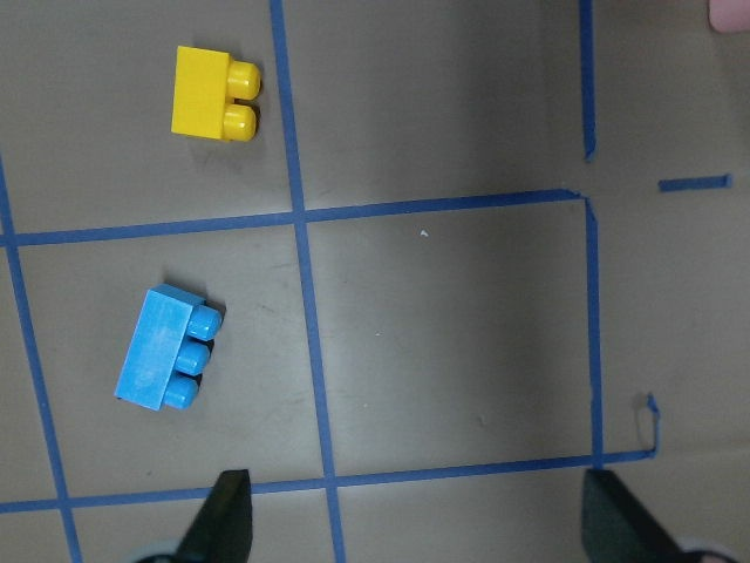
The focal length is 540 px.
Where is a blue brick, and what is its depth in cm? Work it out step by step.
Position in the image: (168, 352)
Edges: (149, 407), (189, 293)
Apparent size = √((189 − 149)² + (407 − 293)²) = 121 px
Real size ≈ 9.7 cm
Distance = focal length × real size / apparent size = 540 × 9.7 / 121 = 43.3 cm
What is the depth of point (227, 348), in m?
0.465
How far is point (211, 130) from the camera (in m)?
0.405
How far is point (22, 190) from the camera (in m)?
0.441
